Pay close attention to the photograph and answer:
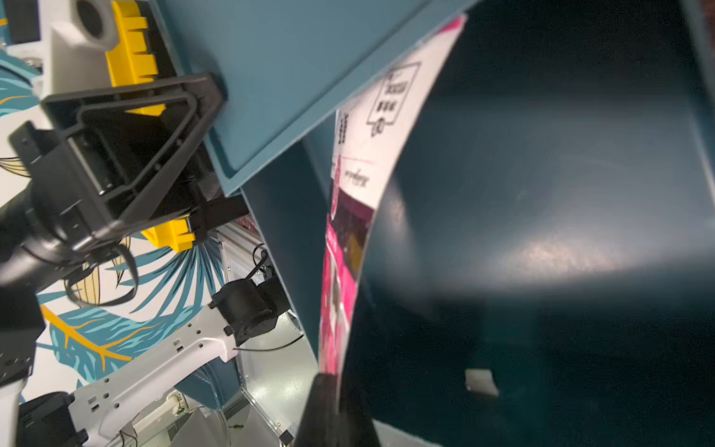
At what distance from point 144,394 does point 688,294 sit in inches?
20.77

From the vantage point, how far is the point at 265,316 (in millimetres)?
502

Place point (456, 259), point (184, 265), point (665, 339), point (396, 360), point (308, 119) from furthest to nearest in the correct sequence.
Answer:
point (184, 265)
point (396, 360)
point (456, 259)
point (665, 339)
point (308, 119)

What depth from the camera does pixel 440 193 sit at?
0.17 meters

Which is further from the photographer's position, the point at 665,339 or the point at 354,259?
the point at 665,339

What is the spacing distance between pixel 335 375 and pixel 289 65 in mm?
97

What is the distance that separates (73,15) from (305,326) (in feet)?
0.72

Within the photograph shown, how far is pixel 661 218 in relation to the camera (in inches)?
4.81

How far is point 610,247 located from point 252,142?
15.6 centimetres

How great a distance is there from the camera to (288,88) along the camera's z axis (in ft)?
0.38

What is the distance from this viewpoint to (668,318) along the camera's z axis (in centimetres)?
13.3

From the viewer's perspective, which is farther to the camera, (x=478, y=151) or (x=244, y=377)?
(x=244, y=377)

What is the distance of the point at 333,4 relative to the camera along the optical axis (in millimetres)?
93

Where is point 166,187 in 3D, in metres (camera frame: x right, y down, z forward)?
(-0.101, -0.018, 0.160)

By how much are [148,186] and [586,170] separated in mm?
196

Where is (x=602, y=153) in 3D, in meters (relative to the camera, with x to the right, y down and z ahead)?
(0.090, -0.024, 0.125)

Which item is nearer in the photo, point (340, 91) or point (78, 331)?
point (340, 91)

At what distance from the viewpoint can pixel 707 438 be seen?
113mm

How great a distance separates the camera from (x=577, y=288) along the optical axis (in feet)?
0.49

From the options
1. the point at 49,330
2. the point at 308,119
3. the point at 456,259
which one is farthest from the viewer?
the point at 49,330

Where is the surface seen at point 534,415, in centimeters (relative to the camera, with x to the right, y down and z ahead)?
(7.2, 7.2, 14.0)

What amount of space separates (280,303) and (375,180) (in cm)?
50.6

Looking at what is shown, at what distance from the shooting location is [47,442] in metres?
0.35
